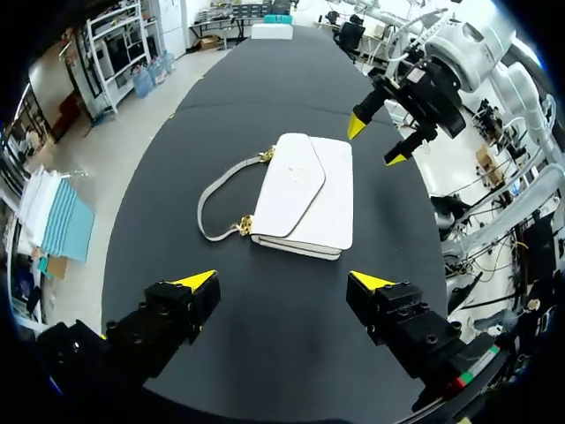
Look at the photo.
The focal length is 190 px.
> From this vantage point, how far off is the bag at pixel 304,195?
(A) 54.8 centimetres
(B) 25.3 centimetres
(B)
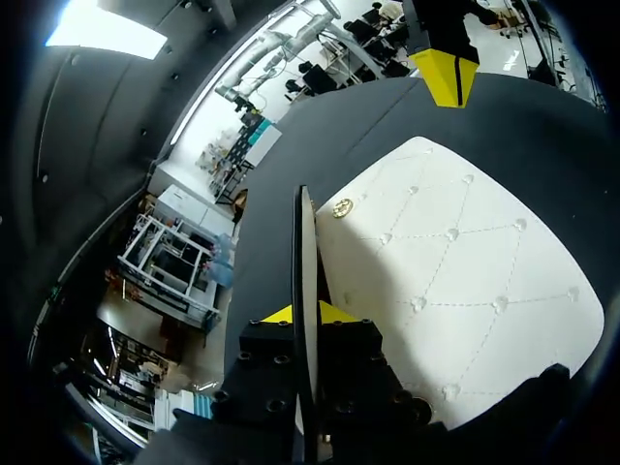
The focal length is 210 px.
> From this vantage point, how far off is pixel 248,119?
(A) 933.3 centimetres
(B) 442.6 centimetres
(B)
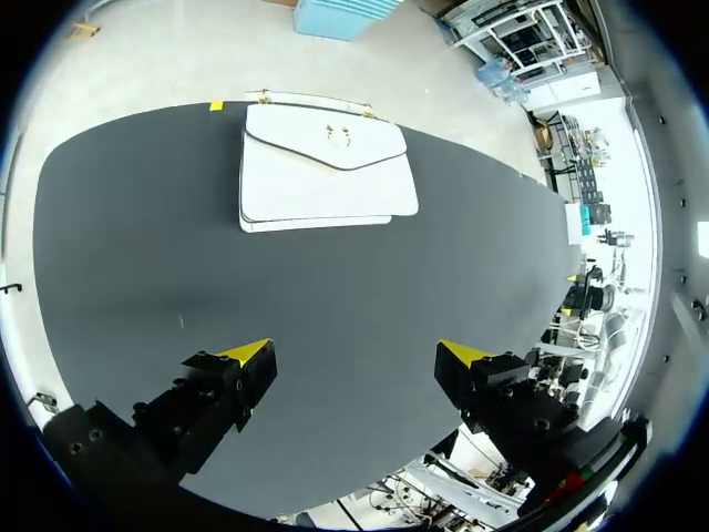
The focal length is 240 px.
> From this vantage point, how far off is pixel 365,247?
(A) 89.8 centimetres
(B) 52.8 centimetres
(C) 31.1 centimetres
(C)
